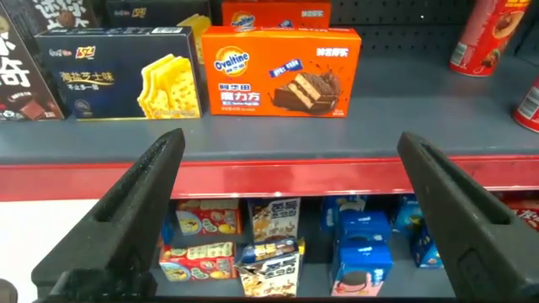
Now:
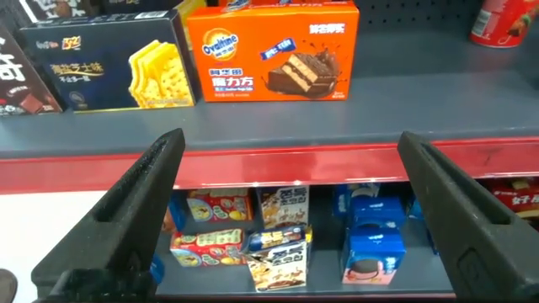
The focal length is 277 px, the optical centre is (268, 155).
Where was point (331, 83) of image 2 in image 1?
[332, 102]
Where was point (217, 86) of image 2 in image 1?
[225, 100]
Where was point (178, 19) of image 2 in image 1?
[192, 36]
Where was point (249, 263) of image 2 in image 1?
[242, 276]
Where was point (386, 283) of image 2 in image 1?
[374, 295]
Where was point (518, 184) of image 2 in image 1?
hidden
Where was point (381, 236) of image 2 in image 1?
[370, 248]
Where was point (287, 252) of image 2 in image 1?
[280, 264]
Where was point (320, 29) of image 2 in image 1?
[326, 53]
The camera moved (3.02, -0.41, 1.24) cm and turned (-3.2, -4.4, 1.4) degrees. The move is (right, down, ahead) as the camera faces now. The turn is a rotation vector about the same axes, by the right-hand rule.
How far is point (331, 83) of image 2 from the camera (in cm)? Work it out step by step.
In image 1: (332, 102)
Lens distortion: small
With the camera's turn undone = (332, 102) rotated by (3.2, 4.4, -1.4) degrees = (354, 83)
Disparity in x = 354 - 331 = 23 px
Pixels from centre = 354 - 268 = 86 px
Depth = (focal length · move right - pixels from centre · move ahead) / disparity = (277 · 3.02 - 86 · 1.24) / 23 = (836.54 - 106.64) / 23 = 729.9 / 23 = 31.7 cm
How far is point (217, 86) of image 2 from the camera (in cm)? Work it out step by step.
In image 1: (225, 100)
Lens distortion: small
With the camera's turn undone = (225, 100) rotated by (3.2, 4.4, -1.4) degrees = (245, 85)
Disparity in x = 245 - 217 = 28 px
Pixels from centre = 245 - 268 = -23 px
Depth = (focal length · move right - pixels from centre · move ahead) / disparity = (277 · 3.02 - (-23) · 1.24) / 28 = (836.54 - (-28.52)) / 28 = 865.06 / 28 = 30.9 cm
